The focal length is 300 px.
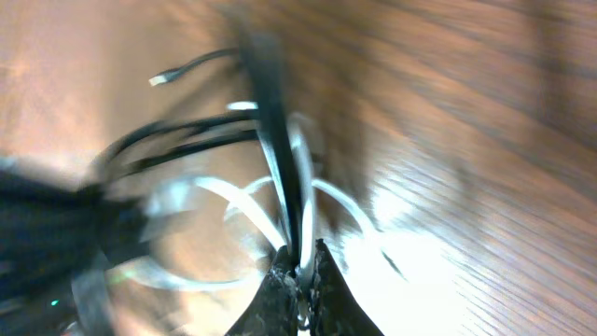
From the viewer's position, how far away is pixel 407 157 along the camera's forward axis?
0.495 feet

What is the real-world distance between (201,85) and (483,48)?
0.619 ft

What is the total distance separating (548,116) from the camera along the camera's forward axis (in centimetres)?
11.7

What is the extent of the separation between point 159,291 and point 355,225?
175mm

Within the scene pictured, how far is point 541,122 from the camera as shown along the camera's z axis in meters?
0.119

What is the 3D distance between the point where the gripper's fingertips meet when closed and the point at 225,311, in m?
0.148

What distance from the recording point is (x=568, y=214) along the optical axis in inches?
4.50

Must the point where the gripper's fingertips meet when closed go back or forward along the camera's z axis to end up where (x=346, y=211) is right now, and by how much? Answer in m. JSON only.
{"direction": "forward", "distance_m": 0.077}

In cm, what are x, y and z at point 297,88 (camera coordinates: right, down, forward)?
(0.1, -5.0, 19.1)

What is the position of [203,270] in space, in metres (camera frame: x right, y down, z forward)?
(-0.069, 0.077, 0.226)

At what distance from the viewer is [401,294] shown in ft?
0.504

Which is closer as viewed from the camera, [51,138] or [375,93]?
[375,93]

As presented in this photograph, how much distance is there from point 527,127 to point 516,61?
28 millimetres

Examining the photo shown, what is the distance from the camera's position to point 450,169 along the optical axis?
0.139m

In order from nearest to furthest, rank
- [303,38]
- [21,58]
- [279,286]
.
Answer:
[279,286]
[303,38]
[21,58]

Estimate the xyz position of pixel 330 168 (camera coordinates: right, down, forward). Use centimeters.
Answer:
(2.0, 0.1, 17.8)

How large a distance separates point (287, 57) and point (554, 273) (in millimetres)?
173

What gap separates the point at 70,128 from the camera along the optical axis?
449 millimetres

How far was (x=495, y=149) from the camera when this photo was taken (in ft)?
0.420

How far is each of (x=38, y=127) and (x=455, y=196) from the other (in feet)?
2.250

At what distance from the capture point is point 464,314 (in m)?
0.137

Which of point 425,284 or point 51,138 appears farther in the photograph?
point 51,138

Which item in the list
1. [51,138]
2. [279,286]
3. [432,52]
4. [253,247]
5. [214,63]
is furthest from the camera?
[51,138]

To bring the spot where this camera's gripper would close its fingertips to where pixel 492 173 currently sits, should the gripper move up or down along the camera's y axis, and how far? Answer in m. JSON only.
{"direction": "up", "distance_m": 0.032}

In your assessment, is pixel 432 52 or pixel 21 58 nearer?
pixel 432 52

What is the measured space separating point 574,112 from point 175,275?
0.256 m

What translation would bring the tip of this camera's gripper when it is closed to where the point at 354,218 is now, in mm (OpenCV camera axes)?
(33, -6, 74)
